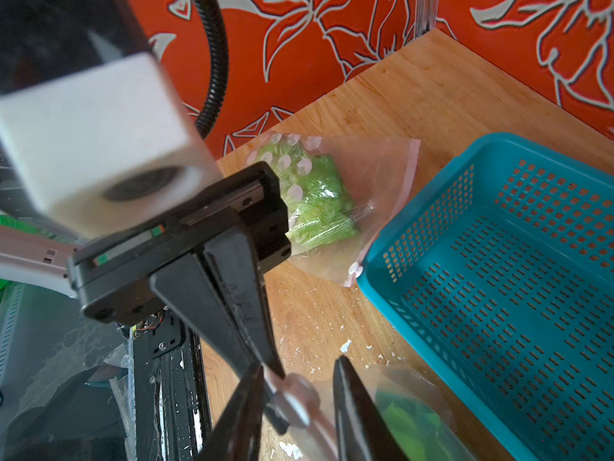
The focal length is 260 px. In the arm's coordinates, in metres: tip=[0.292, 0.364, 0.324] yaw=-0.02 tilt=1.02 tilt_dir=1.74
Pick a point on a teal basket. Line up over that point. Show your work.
Teal basket: pixel (537, 279)
Where the gripper would land: (309, 373)
Gap right in the picture ≈ 0.231 m
Gap up in the picture ≈ 0.111 m
Picture right, in the arm's axes = (cos(yaw), sin(yaw)) = (cos(-0.02), sin(-0.02)) = (1.000, -0.020)
Picture up, in the arm's axes = (-sin(yaw), cos(yaw)) = (0.020, 1.000)
Move = gap right × picture right + gap up × picture up = 0.231 × (1.000, -0.020) + 0.111 × (0.020, 1.000) = (0.233, 0.106) m
Goal = tip + move = (0.292, 0.364) + (0.233, 0.106) = (0.525, 0.470) m
Length of the move = √(0.233² + 0.106²) = 0.256 m
Lined up already (within 0.02 m)? 0.256 ≥ 0.02, so no
